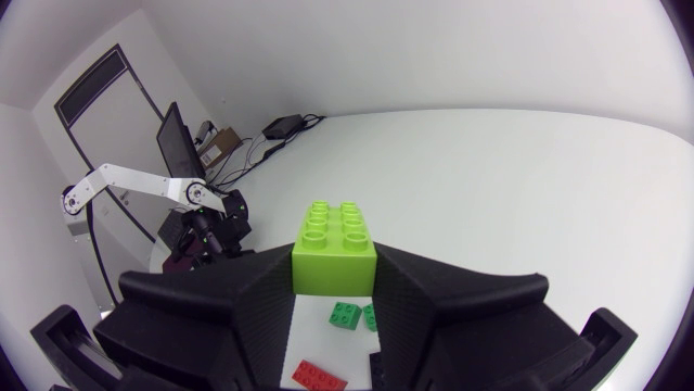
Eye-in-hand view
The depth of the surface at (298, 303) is 350 millimeters.
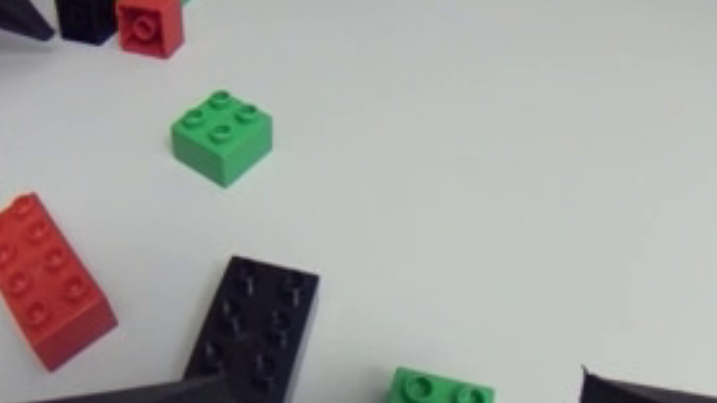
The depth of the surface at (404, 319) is 206 millimeters.
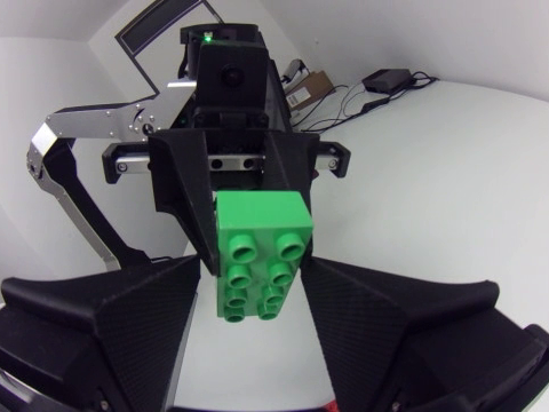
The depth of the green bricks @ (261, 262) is 91 millimeters.
